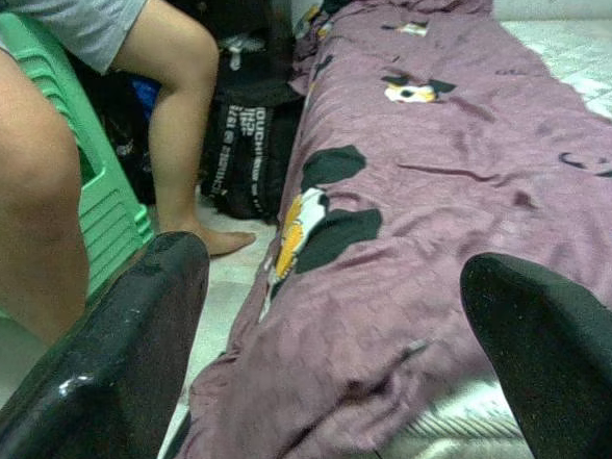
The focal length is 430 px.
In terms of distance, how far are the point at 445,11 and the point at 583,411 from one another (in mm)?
1387

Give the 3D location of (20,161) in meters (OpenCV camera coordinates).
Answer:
(-0.278, -0.066, 0.417)

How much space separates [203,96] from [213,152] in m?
0.272

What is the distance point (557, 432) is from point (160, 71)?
86.2 cm

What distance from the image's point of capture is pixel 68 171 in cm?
45.8

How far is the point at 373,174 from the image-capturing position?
49.4cm

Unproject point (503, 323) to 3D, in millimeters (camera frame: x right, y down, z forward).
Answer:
(40, 19, 85)

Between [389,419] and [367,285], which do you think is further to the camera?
[367,285]

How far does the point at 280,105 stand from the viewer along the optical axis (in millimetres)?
1091

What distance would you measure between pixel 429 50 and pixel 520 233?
2.443 feet

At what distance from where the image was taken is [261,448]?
303 mm

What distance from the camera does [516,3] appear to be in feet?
4.284

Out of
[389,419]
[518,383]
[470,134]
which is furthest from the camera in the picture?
[470,134]

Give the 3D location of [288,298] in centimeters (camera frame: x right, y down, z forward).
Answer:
(-1.4, 5.8, 35.6)

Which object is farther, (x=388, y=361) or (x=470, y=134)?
(x=470, y=134)

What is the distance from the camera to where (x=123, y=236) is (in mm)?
881

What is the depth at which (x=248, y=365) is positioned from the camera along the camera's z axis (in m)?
0.341

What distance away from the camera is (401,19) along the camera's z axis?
1181 millimetres

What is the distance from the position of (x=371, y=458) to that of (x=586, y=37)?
4.192ft

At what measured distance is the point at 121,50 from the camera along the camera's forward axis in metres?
0.746

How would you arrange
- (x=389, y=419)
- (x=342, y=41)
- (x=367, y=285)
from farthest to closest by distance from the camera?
1. (x=342, y=41)
2. (x=367, y=285)
3. (x=389, y=419)

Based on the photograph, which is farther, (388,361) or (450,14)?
(450,14)

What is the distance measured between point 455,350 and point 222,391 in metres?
0.543
